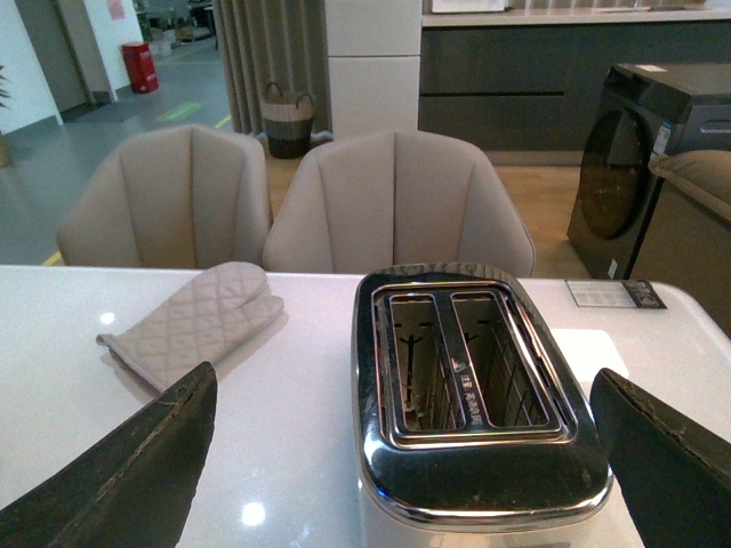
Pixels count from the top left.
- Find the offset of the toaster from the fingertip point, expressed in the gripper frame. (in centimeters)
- Right by 6.2 centimeters, down by 14.6 centimeters and forward by 14.0 centimeters.
